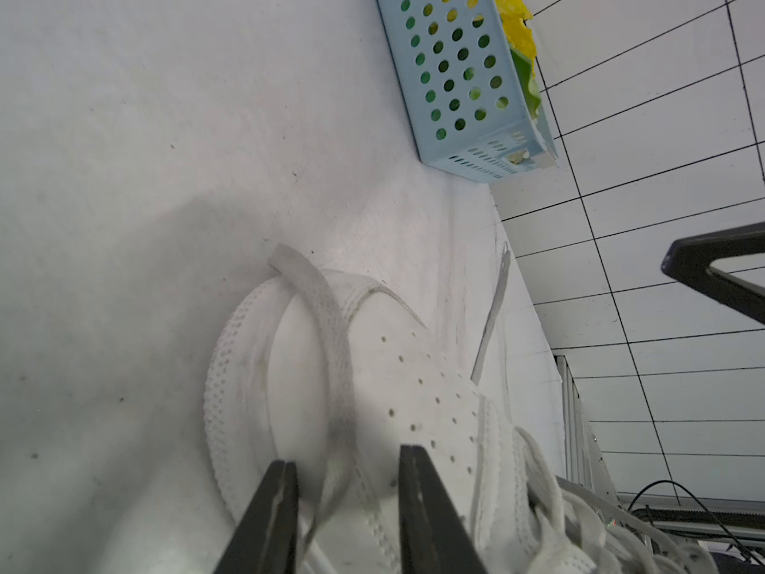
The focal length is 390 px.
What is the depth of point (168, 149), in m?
0.124
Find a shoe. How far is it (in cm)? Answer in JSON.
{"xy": [332, 383], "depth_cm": 9.4}
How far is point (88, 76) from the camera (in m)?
0.109
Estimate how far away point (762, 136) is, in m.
0.406
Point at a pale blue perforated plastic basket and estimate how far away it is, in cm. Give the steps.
Location: (477, 134)
Edges: (392, 53), (501, 23)
Size in the image = √((501 - 392)² + (53 - 23)²) = 113 px
Physical size ≈ 8.0 cm
Distance from the camera = focal length · physical size / size in the image = 390 · 8.0 / 113 = 27.6 cm
